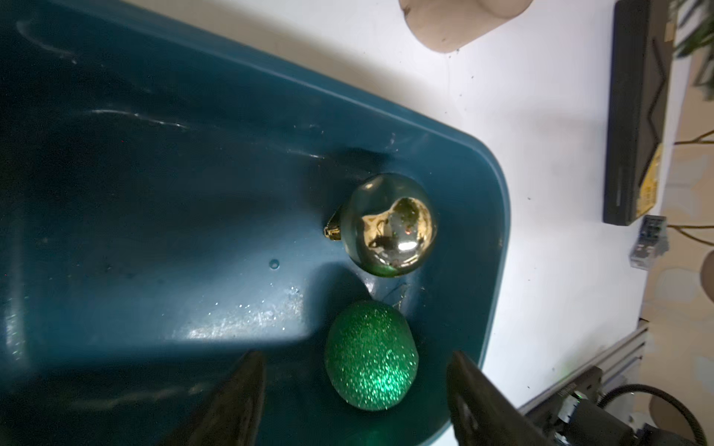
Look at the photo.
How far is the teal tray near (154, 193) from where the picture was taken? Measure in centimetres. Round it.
12 centimetres

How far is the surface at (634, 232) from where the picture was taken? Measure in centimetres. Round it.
40 centimetres

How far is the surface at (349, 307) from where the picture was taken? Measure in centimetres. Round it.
16 centimetres

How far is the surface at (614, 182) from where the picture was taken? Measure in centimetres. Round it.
32 centimetres

